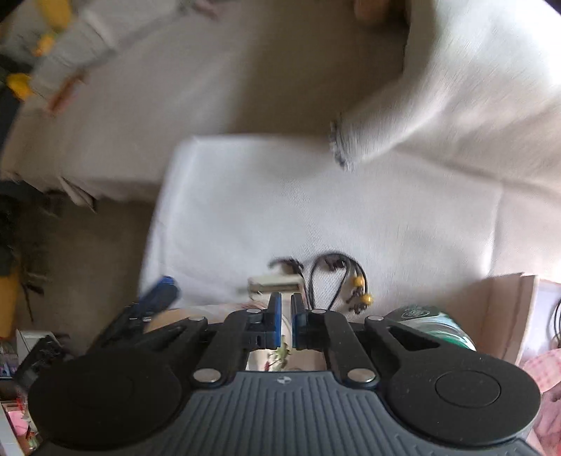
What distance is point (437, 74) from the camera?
9.0 centimetres

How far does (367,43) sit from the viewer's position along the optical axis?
0.985 feet

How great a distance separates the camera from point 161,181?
419 millimetres

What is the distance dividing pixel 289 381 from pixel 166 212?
26.6cm

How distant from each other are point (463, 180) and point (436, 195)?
0.089 ft

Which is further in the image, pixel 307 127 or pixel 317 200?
pixel 307 127

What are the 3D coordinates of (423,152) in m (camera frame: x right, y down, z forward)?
(0.103, -0.062, 0.166)

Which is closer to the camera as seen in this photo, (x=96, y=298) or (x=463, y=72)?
(x=463, y=72)

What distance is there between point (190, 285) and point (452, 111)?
259 mm

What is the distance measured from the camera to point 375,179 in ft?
0.649

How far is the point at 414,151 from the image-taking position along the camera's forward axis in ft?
0.567

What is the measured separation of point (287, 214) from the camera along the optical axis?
22.4cm

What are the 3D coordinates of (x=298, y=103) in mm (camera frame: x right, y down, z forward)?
(19, -179, 319)

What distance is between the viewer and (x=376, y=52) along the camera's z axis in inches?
11.54

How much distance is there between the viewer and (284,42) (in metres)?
0.351

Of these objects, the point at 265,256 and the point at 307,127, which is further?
the point at 307,127

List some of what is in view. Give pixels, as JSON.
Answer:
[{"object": "coiled cable", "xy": [336, 276]}, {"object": "green-lidded jar", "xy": [431, 322]}]
